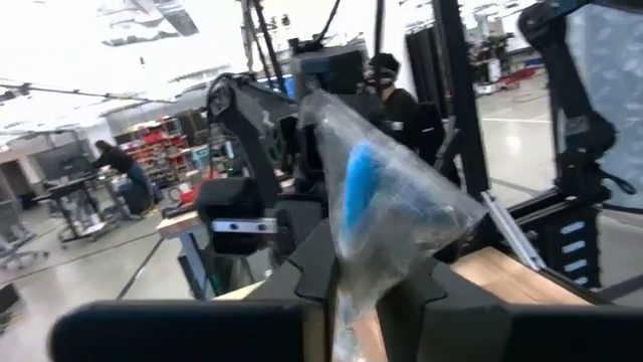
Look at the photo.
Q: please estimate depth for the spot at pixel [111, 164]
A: Depth: 4.486m.
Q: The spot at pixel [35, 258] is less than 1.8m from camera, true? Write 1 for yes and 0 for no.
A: 0
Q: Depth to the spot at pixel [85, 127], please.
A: Roughly 4.455m.
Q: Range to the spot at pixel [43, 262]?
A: It's about 4.108m away.
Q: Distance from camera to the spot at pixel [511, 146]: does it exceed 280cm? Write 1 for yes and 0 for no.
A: 1
